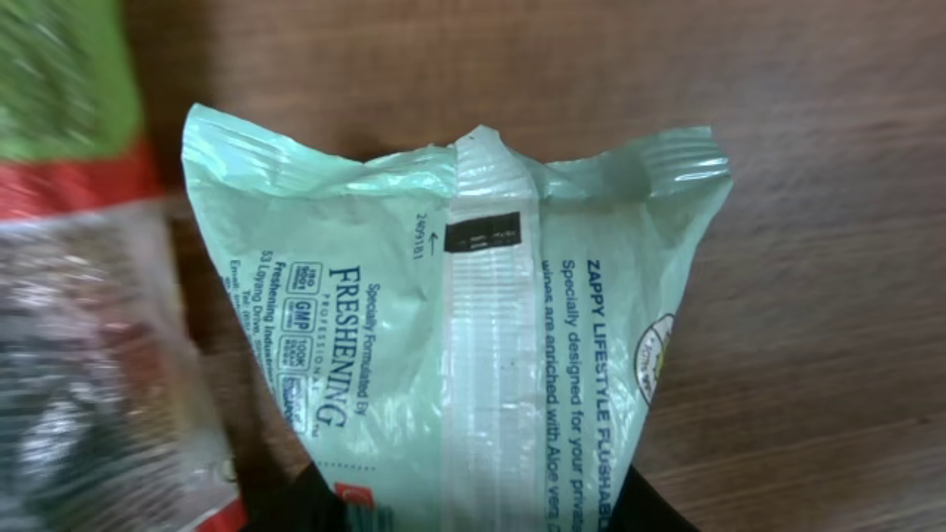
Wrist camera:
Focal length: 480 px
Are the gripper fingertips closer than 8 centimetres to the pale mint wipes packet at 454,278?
yes
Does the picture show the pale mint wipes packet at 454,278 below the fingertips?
no
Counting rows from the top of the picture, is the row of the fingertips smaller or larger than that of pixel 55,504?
smaller
